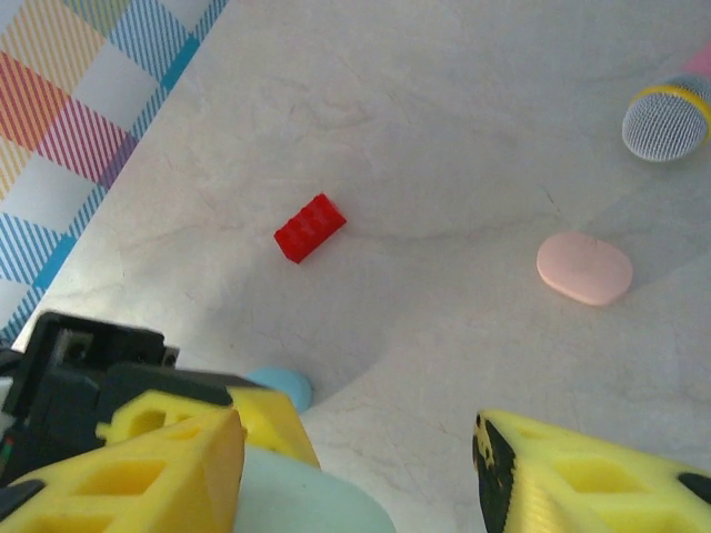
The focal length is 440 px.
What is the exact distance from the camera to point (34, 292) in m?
0.630

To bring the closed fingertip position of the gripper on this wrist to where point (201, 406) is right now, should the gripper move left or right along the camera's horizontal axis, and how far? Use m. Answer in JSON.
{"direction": "left", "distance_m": 0.045}

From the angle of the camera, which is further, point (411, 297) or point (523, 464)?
point (411, 297)

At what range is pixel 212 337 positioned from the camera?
1.433 ft

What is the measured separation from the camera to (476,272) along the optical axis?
0.344m

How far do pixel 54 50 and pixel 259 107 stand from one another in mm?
266

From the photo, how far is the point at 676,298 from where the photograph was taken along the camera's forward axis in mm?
283

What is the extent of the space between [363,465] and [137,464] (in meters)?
0.296

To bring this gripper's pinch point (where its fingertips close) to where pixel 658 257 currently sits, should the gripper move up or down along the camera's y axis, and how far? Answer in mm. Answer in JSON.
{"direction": "up", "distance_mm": 43}

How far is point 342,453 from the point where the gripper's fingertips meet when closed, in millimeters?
277

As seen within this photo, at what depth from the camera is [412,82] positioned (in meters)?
0.425

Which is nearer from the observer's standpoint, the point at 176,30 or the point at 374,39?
the point at 374,39

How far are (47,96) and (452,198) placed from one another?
520mm

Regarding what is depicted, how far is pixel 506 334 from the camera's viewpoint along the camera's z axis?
0.321 m

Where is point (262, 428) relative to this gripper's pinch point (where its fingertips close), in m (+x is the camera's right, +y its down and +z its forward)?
(-0.027, 0.013, 0.037)

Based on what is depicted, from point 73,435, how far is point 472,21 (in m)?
0.453

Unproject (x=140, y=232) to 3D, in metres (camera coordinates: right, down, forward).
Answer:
(-0.258, -0.044, 0.534)

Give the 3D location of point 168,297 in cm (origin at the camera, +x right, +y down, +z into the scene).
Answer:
(-20.1, 3.2, 48.1)

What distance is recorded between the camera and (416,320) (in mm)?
353

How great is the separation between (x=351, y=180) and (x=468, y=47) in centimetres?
16.7

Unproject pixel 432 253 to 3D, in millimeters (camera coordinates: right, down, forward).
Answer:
(69, -12, 364)

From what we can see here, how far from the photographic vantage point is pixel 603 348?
29.2cm

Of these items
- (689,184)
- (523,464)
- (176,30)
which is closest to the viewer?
(523,464)

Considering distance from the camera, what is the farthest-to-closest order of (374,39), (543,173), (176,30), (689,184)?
(176,30) → (374,39) → (543,173) → (689,184)

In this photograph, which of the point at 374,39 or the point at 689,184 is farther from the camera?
the point at 374,39

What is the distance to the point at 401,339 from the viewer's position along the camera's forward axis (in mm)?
354

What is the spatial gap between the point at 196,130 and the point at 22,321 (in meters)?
0.392
